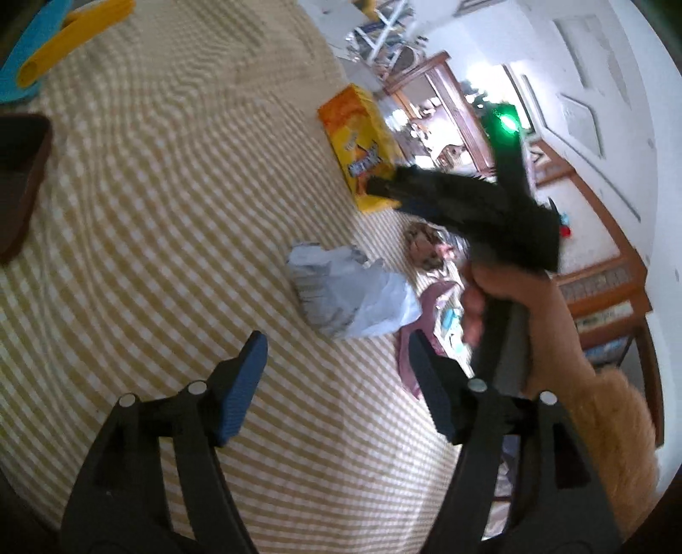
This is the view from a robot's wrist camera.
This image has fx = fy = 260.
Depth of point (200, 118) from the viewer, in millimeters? 140
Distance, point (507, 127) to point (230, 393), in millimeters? 220
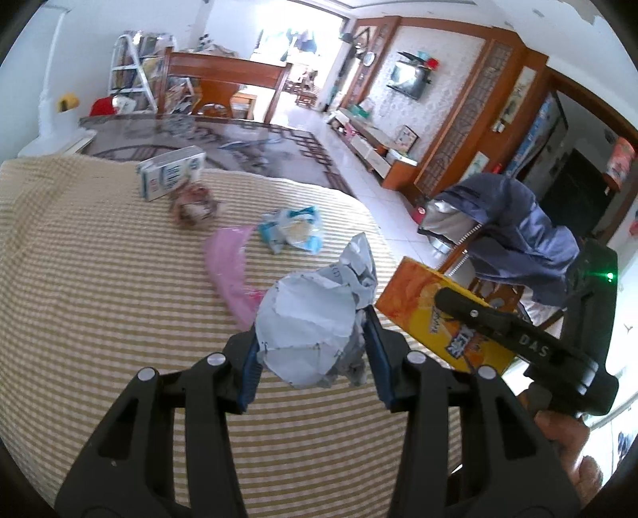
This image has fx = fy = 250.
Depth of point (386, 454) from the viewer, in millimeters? 174
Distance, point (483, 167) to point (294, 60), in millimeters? 4402
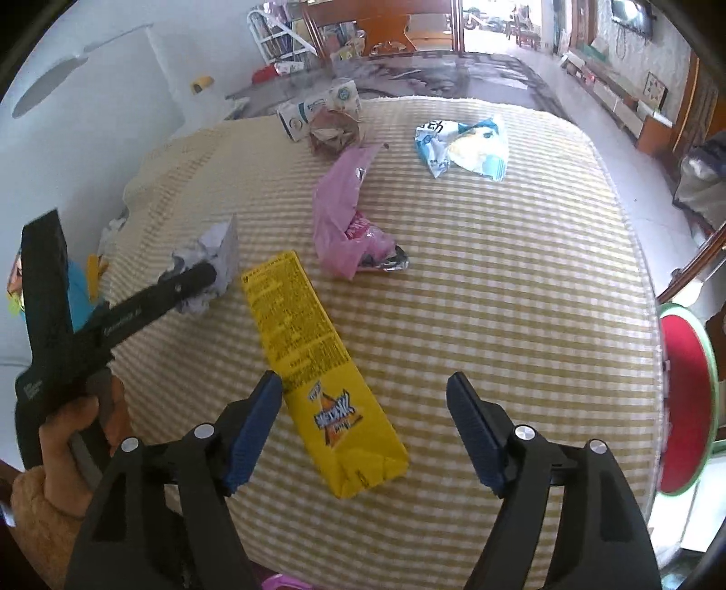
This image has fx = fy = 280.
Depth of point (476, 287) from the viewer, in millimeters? 183
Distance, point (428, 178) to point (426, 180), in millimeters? 5
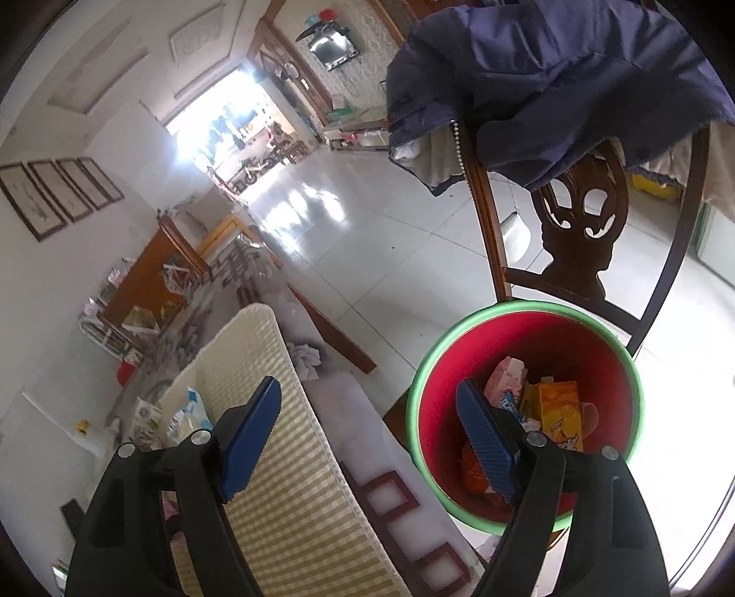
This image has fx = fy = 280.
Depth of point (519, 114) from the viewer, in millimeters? 240
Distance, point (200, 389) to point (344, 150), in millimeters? 3665
